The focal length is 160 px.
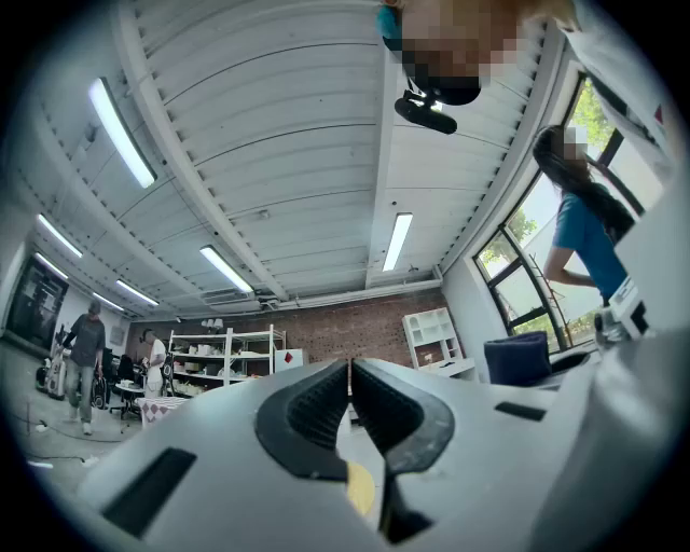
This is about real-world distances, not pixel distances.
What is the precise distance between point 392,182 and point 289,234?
1.57 m

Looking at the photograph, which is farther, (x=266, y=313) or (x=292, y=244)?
(x=266, y=313)

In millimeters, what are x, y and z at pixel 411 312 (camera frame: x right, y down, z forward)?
(1516, 831, 3694)

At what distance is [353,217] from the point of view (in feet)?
7.09

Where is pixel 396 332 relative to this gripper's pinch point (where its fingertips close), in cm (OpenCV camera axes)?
(108.3, 119.4, 337.1)

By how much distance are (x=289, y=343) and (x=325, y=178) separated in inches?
130.66

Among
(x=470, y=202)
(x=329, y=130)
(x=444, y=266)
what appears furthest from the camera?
(x=444, y=266)

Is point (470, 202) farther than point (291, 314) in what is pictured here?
No

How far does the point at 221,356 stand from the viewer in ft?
8.64

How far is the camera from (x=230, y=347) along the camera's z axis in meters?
2.68

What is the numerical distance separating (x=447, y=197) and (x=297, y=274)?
2.95 meters

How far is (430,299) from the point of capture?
383.4cm

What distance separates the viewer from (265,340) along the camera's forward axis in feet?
10.75

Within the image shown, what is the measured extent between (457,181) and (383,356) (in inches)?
135.18

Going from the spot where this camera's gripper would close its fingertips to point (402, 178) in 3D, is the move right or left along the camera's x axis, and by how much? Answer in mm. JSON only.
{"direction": "right", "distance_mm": 650}

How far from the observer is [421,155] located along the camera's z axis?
147.7cm

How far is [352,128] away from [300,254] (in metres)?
1.98

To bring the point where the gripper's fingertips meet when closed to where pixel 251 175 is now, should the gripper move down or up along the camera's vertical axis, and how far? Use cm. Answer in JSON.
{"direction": "up", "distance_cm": 114.9}

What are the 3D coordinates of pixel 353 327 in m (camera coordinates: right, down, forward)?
(0.120, 1.124, 3.566)

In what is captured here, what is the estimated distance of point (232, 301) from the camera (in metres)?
3.19

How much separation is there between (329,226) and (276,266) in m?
1.33

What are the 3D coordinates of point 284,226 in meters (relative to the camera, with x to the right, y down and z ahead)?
(-0.886, -0.704, 2.126)

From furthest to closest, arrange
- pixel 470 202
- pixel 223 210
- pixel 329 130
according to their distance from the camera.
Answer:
pixel 470 202, pixel 223 210, pixel 329 130

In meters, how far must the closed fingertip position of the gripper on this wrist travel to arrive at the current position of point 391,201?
2.24

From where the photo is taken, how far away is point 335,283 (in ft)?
12.17

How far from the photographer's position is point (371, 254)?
269.3 centimetres

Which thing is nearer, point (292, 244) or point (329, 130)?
point (329, 130)
